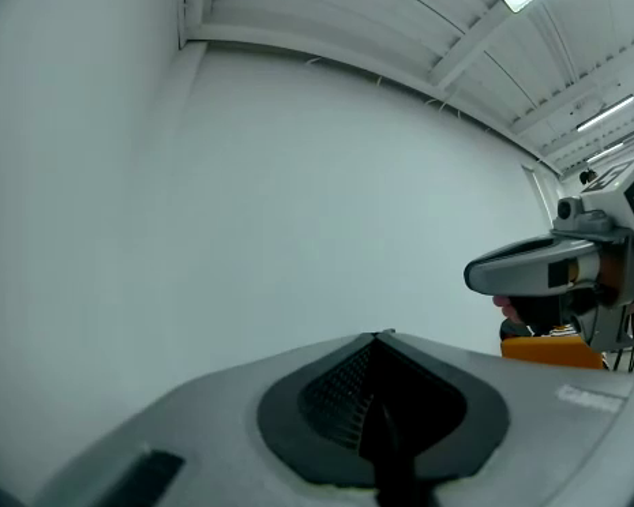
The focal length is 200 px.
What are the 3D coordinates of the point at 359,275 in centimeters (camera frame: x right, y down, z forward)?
(19.2, 10.6, 93.3)

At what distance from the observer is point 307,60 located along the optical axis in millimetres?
1239

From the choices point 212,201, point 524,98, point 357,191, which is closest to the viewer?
point 212,201

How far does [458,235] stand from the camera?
1.16 m

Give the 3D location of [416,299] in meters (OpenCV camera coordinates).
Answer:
(0.508, 0.248, 0.977)

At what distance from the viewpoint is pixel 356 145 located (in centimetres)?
111.9

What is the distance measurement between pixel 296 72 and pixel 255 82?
0.33m

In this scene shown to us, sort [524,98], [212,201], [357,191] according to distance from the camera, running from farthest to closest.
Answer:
[524,98]
[357,191]
[212,201]

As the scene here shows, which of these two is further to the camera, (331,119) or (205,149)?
(331,119)

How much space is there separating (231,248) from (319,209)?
0.42 meters

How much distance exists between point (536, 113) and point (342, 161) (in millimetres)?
3221

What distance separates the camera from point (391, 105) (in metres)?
1.32

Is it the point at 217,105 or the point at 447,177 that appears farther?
the point at 447,177

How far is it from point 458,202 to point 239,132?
1.48 m

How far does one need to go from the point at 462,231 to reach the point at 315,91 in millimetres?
1404

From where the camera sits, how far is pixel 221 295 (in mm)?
773

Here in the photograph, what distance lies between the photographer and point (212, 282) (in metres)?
0.77

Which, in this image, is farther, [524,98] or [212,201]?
[524,98]

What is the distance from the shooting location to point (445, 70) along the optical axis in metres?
1.19

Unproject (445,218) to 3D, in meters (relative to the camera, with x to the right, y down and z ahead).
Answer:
(0.828, -0.223, 1.154)

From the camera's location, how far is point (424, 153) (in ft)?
4.15

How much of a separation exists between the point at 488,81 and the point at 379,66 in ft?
4.56

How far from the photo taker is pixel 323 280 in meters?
0.89
